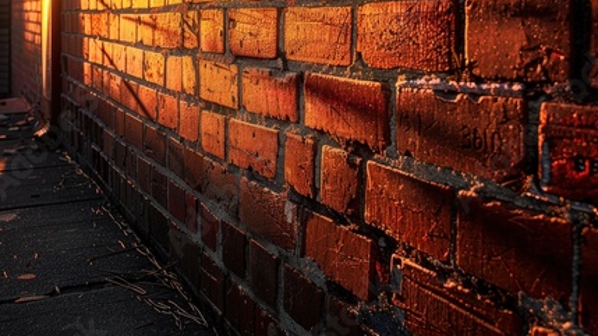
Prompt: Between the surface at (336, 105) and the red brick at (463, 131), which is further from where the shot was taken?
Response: the surface at (336, 105)

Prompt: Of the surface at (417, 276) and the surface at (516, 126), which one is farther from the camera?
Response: the surface at (417, 276)

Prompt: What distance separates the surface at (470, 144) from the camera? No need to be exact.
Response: 100 cm

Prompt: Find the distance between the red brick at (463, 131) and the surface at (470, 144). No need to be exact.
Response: 2 cm

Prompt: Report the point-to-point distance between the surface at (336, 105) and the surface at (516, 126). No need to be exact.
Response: 33 cm

